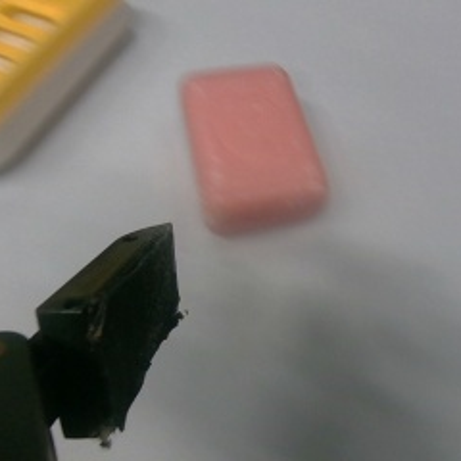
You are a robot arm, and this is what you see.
I want to know how far the pink soap bar is from the camera. (in centimetres) Format: JSON
Answer:
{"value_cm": 17.2}
the pink soap bar, width
(in centimetres) Format: JSON
Answer:
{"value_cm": 5.1}
